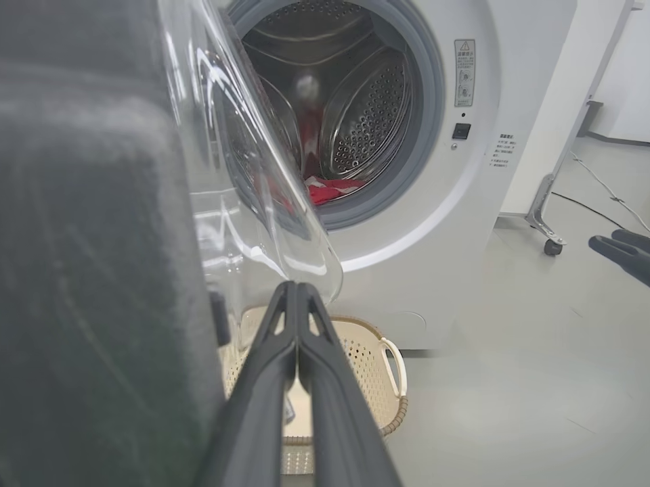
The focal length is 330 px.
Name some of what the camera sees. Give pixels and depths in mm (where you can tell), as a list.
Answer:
- door (276, 191)
- wheeled metal leg (542, 202): 1178 mm

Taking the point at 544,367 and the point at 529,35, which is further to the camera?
the point at 544,367

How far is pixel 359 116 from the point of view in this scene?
0.700m

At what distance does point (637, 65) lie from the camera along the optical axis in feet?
7.630

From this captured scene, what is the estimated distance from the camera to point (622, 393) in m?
0.670

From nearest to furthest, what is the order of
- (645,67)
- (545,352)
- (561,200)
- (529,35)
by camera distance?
(529,35)
(545,352)
(561,200)
(645,67)

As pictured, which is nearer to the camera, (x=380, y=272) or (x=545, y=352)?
(x=380, y=272)

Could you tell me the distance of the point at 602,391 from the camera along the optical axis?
671mm

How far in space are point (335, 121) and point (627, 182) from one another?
1965 millimetres

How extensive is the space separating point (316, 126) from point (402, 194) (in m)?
0.363

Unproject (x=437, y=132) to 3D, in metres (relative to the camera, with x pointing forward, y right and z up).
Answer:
(0.450, 0.150, 0.147)

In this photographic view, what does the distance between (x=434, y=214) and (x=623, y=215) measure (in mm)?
1457

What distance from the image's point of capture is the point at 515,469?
51.8cm

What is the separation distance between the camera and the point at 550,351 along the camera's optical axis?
749mm

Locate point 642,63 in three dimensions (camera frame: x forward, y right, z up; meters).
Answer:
(2.314, 2.219, 1.259)

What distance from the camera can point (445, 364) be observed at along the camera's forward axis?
0.680 metres

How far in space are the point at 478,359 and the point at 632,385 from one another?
0.314 meters

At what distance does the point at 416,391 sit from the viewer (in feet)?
2.016
